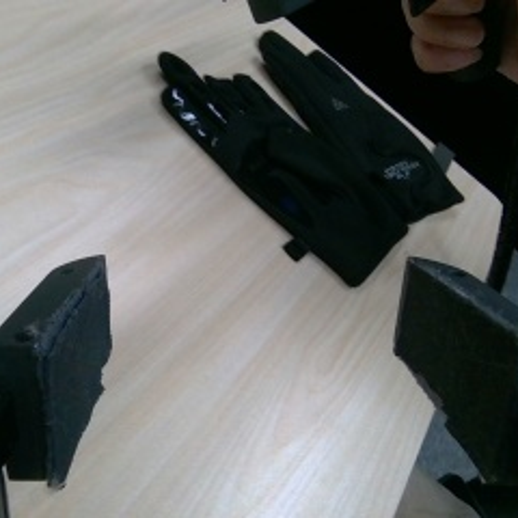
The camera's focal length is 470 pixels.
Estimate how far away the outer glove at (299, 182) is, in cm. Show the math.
Physical span ≈ 20.9 cm
Endpoints: (172, 55), (378, 261)
Span in pixels = √((378 − 172)² + (261 − 55)²) = 291 px
Depth = focal length × physical span / span in pixels = 470 × 20.9 / 291 = 33.8 cm
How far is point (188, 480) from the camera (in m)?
0.208
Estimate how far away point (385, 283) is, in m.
0.324
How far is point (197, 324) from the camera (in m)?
0.251
